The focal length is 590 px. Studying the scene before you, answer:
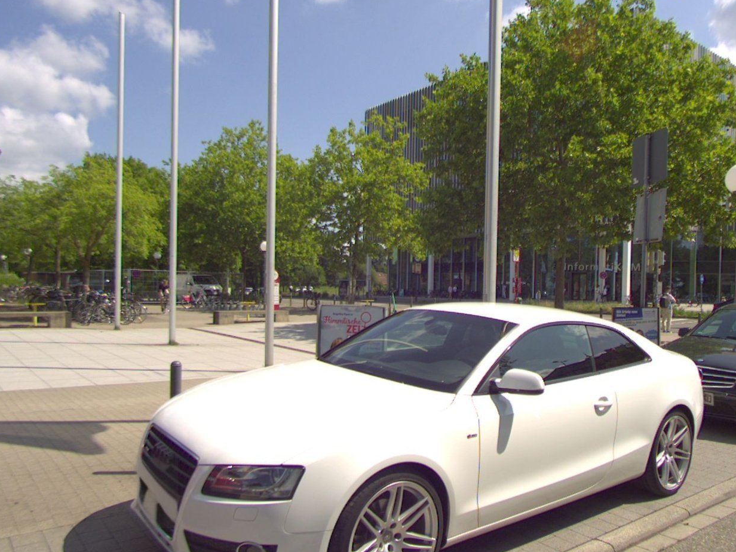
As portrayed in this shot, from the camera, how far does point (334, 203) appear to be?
31321 mm

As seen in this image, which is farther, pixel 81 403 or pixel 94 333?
pixel 94 333

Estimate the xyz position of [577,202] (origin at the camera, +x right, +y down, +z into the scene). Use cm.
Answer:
(596, -200, 1665)

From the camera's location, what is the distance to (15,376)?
9.81 metres

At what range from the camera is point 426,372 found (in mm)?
5085

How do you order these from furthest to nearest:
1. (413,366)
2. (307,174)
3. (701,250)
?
(701,250)
(307,174)
(413,366)

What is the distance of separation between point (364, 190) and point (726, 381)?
22.8 m

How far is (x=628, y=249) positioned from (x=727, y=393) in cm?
5529

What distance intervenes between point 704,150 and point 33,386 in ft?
59.7

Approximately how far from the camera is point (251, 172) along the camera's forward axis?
142 feet

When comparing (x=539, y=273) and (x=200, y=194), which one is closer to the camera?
(x=200, y=194)

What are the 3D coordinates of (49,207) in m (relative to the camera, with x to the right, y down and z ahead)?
(-12.18, -2.52, 23.39)

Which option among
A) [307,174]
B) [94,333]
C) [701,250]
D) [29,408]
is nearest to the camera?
[29,408]

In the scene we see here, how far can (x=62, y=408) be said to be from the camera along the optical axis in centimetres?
701

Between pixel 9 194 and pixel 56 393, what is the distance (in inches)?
887

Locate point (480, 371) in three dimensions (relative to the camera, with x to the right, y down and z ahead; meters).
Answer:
(0.93, 0.76, 4.82)

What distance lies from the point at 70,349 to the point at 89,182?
11.1m

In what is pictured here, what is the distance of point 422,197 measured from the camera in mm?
19455

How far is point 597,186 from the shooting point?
20.2 metres

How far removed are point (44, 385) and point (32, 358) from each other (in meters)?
3.76

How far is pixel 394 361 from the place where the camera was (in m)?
4.76

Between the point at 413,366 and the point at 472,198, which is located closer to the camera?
the point at 413,366

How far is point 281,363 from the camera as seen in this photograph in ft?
13.1
